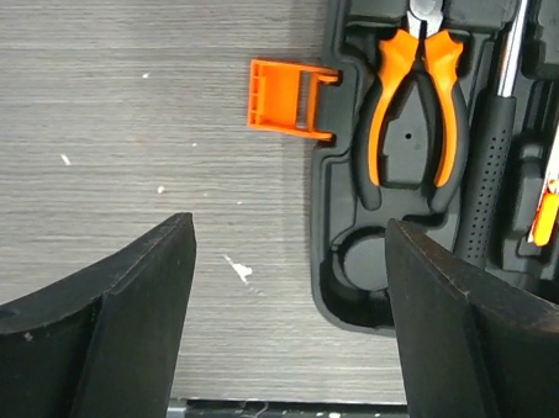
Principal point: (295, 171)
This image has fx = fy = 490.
- What is the vector from the point where the gripper's fingertips close together to the orange latch? Camera axes: x right, y down, z forward. Unit: cm.
= (-0.6, -6.3, 10.7)
